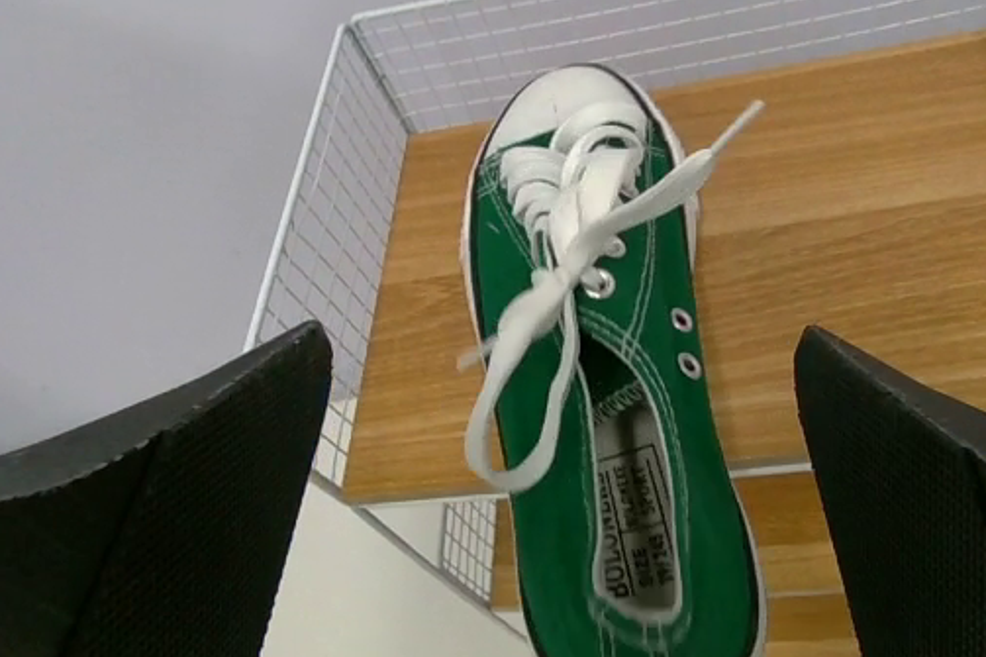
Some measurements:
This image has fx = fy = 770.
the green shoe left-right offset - right 1.9 cm
